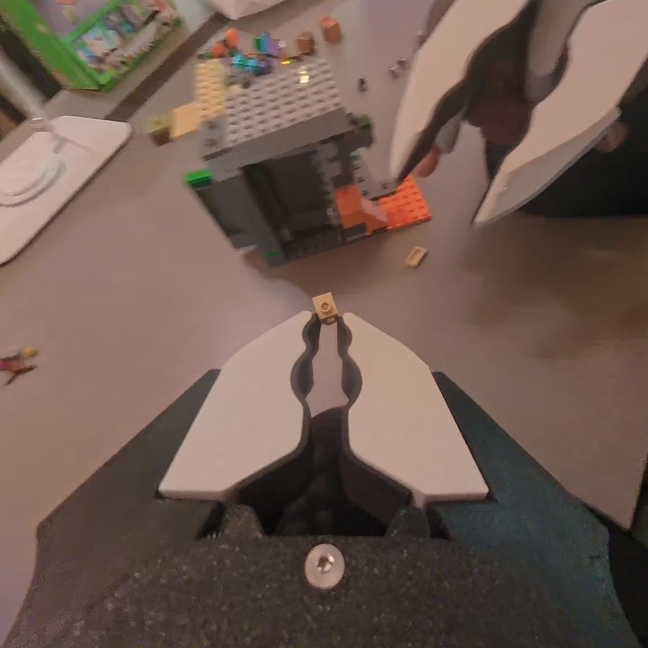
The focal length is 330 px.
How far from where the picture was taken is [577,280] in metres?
0.20

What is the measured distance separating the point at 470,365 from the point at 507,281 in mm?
65

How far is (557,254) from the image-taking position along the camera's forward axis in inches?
8.33

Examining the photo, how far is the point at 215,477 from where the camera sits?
6.4cm

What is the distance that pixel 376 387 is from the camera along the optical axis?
0.288ft

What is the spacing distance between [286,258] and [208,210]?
63 millimetres

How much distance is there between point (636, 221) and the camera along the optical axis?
0.21 meters

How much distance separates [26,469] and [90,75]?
0.50 meters

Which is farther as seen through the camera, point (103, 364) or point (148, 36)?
point (148, 36)

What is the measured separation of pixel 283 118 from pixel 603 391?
0.725 feet

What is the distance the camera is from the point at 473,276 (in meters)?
0.22

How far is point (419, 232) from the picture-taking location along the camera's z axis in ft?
0.81

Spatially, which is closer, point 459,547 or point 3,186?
point 459,547

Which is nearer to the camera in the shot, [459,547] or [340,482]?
[459,547]

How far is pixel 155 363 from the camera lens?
24.3cm

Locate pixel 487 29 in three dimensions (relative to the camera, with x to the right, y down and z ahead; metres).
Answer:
(0.065, -0.116, 0.134)

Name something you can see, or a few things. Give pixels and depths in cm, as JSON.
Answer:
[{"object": "green box", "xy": [109, 34], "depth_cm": 46.7}, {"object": "grey table", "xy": [109, 288], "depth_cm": 29.2}, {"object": "small tan flat tile", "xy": [415, 256], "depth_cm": 23.4}, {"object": "small tan one-stud brick", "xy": [324, 306], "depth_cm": 13.6}, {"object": "brick building", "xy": [278, 153], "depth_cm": 18.5}]

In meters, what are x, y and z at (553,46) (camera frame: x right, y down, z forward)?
(0.106, -0.126, 0.155)
